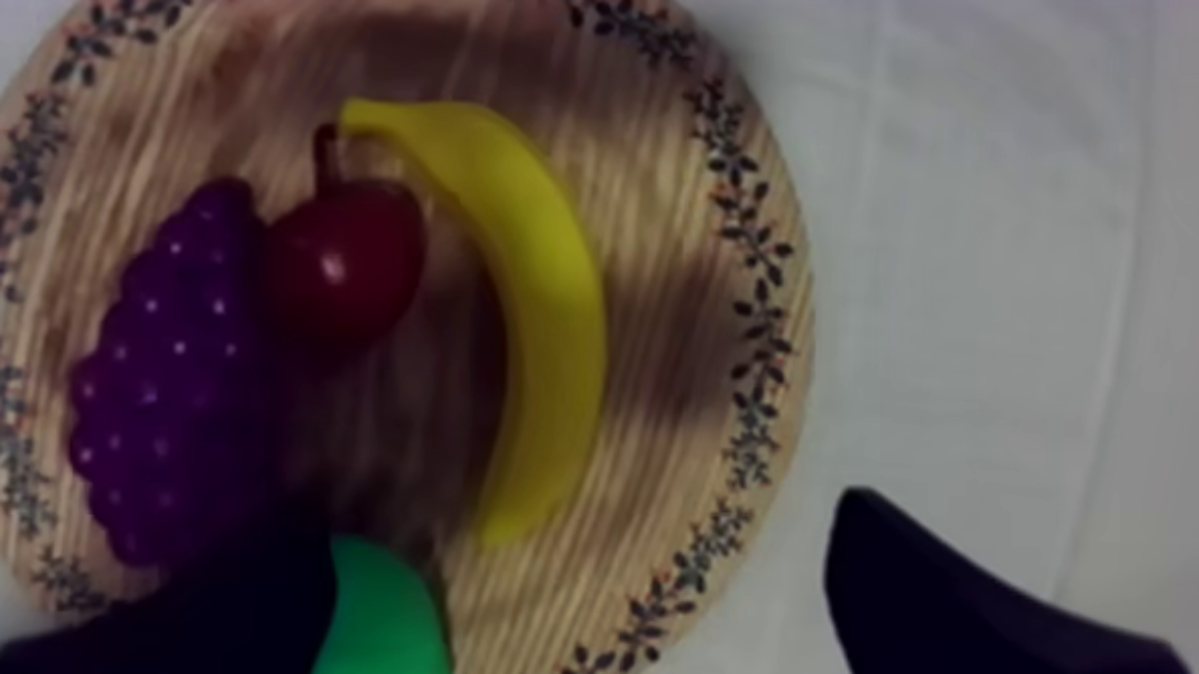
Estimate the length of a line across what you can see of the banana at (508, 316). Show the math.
True size ≈ 12.7 cm
Endpoints: (436, 103), (570, 496)
Size in the image = √((570 - 436)² + (496 - 103)²) = 415 px
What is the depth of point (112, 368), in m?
0.18
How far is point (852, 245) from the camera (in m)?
0.29
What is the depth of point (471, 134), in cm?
21.8
